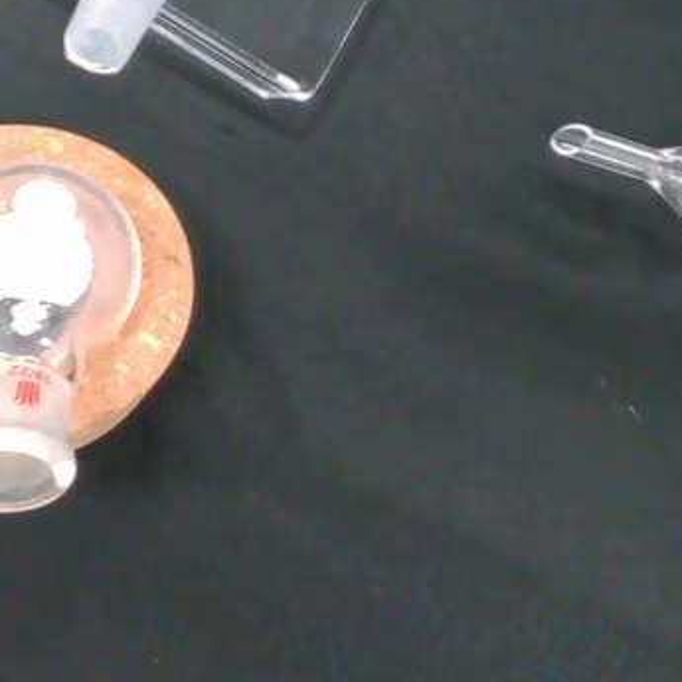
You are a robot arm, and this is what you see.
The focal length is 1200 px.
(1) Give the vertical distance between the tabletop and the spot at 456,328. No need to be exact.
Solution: Relative to the tabletop, the height of the spot at 456,328 is 0 millimetres.
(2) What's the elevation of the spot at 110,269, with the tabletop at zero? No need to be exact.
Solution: Measured up from the tabletop, the spot at 110,269 is at 38 millimetres.
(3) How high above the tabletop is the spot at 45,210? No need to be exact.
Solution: The spot at 45,210 is 48 millimetres above the tabletop.
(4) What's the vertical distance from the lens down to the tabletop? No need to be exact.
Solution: The lens's height over the tabletop is 304 millimetres.
